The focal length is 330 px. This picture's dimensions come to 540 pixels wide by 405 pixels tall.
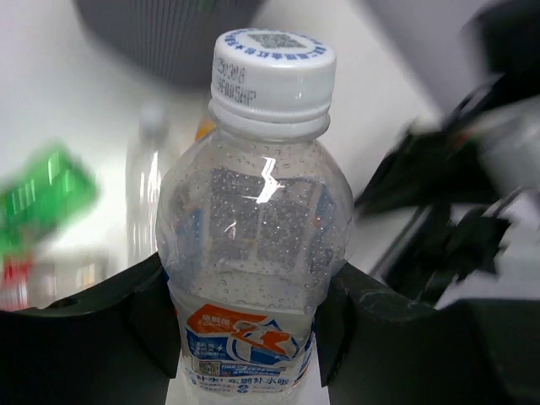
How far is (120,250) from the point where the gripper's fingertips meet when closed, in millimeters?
314

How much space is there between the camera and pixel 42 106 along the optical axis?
40.5 cm

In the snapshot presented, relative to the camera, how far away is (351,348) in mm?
73

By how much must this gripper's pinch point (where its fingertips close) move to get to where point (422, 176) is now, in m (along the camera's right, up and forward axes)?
(0.143, 0.042, 0.137)

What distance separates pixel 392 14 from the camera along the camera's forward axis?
0.623 meters

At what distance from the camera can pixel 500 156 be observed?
0.220m

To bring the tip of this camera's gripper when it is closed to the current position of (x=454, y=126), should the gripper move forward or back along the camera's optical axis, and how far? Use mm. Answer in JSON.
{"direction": "forward", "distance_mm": 139}

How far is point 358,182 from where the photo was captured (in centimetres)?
56.3

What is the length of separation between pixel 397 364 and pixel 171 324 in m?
0.079

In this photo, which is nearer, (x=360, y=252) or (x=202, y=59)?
(x=202, y=59)

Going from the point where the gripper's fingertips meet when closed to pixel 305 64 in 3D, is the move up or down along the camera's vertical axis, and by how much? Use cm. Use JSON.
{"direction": "up", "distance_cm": 4.9}

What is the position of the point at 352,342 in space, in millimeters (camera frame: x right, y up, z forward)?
(19, -30, 72)

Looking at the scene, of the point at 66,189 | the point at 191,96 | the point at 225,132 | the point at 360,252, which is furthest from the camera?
the point at 360,252

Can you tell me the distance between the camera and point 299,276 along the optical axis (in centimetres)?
9.0

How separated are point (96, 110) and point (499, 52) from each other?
43.9 centimetres

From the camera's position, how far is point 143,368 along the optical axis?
8.8 centimetres

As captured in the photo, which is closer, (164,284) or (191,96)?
(164,284)

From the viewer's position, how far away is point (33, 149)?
39.3 centimetres

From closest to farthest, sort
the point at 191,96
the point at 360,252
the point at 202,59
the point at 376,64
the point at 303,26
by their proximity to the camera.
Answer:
the point at 202,59 → the point at 191,96 → the point at 360,252 → the point at 303,26 → the point at 376,64

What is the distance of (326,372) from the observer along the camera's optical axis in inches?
3.99

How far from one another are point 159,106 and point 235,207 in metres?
0.422

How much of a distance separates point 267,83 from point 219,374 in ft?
0.296

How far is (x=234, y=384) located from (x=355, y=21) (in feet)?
2.282

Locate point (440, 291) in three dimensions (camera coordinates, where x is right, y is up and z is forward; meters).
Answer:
(0.291, -0.142, 0.542)

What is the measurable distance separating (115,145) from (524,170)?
42.6 cm

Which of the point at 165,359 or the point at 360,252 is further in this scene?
the point at 360,252

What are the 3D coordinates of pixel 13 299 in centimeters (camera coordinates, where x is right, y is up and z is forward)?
(-24.4, -9.2, 32.0)
